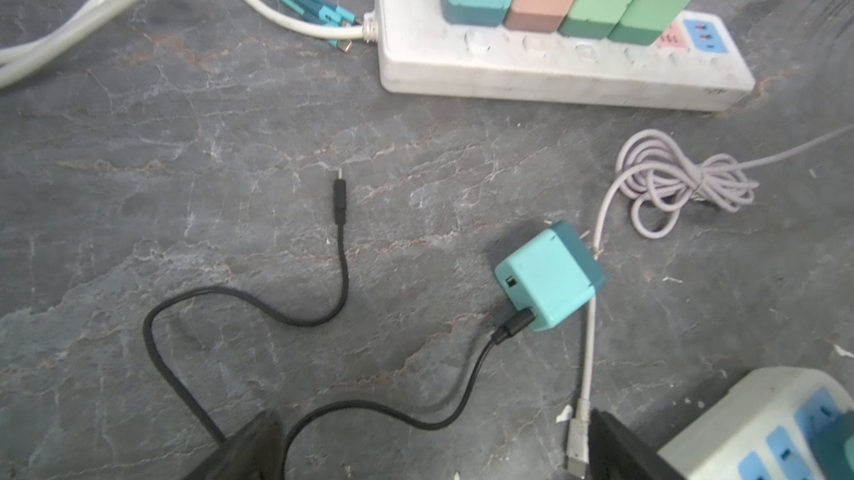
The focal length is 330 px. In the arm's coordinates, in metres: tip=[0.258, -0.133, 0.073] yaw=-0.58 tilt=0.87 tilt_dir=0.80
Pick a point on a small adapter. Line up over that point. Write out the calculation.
Small adapter: pixel (552, 276)
Where the gripper would land: (403, 410)
Error right in the picture ≈ 0.074 m
Error up in the picture ≈ 0.058 m
Picture right, in the arm's axes = (cos(yaw), sin(yaw)) = (cos(-0.58), sin(-0.58)) = (0.836, -0.548)
Picture up, in the arm's axes = (-sin(yaw), cos(yaw)) = (0.548, 0.836)
Move = error right · picture right + error up · picture up = 0.074 · (0.836, -0.548) + 0.058 · (0.548, 0.836) = (0.094, 0.008) m
Goal = tip + move = (0.258, -0.133) + (0.094, 0.008) = (0.352, -0.125) m
Length of the move = √(0.094² + 0.008²) = 0.094 m
Lined up to begin with (within 0.02 m)? 0.094 ≥ 0.02, so no
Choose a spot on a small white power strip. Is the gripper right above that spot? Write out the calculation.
Small white power strip: pixel (742, 454)
Where the gripper would land: (403, 410)
Error right in the picture ≈ 0.160 m
Error up in the picture ≈ -0.020 m
Picture right, in the arm's axes = (cos(yaw), sin(yaw)) = (cos(-0.58), sin(-0.58)) = (0.836, -0.548)
Picture up, in the arm's axes = (-sin(yaw), cos(yaw)) = (0.548, 0.836)
Move = error right · picture right + error up · picture up = 0.160 · (0.836, -0.548) + (-0.020) · (0.548, 0.836) = (0.123, -0.104) m
Goal = tip + move = (0.258, -0.133) + (0.123, -0.104) = (0.381, -0.237) m
Length of the move = √(0.123² + (-0.104)²) = 0.161 m
Lined up (within 0.02 m)? 0.161 ≥ 0.02, so no
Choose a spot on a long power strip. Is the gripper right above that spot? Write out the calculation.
Long power strip: pixel (689, 71)
Where the gripper would land: (403, 410)
Error right in the picture ≈ 0.213 m
Error up in the picture ≈ 0.216 m
Picture right, in the arm's axes = (cos(yaw), sin(yaw)) = (cos(-0.58), sin(-0.58)) = (0.836, -0.548)
Picture up, in the arm's axes = (-sin(yaw), cos(yaw)) = (0.548, 0.836)
Move = error right · picture right + error up · picture up = 0.213 · (0.836, -0.548) + 0.216 · (0.548, 0.836) = (0.296, 0.064) m
Goal = tip + move = (0.258, -0.133) + (0.296, 0.064) = (0.554, -0.069) m
Length of the move = √(0.296² + 0.064²) = 0.303 m
Lined up (within 0.02 m)? 0.303 ≥ 0.02, so no
